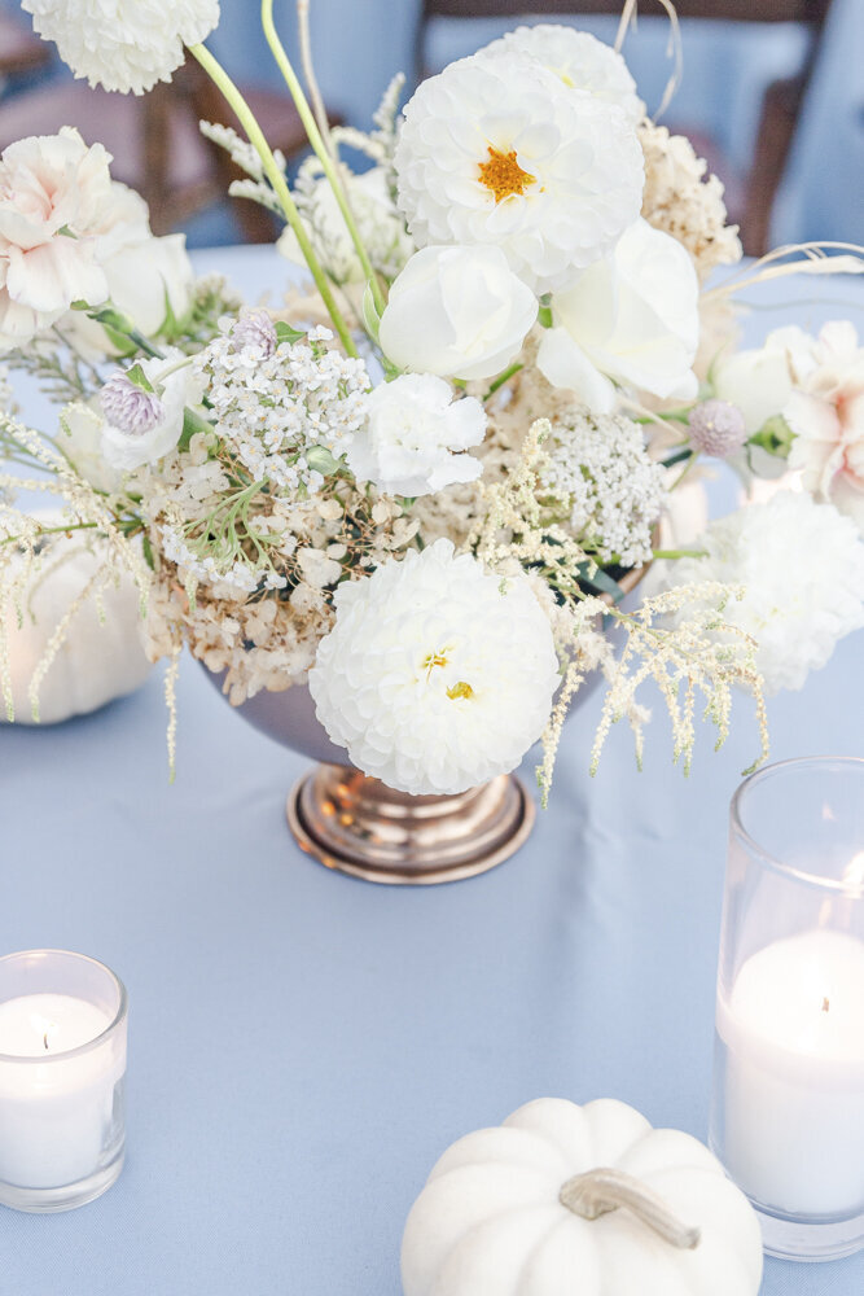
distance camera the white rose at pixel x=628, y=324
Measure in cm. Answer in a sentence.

The camera is 79.3 cm from the white rose at pixel x=628, y=324.

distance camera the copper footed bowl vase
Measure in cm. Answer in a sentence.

I'd say 93.0 cm.

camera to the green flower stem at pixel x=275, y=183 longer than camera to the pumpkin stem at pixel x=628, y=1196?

yes

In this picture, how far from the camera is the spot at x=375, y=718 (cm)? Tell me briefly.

Somewhere near 74.7 cm.

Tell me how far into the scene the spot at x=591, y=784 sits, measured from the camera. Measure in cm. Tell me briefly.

99.3 cm, roughly.

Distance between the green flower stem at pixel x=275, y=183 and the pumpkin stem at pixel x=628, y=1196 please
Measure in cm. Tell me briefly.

About 40.0 cm, straight-line.

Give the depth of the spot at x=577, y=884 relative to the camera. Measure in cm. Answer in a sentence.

The depth is 92.4 cm.

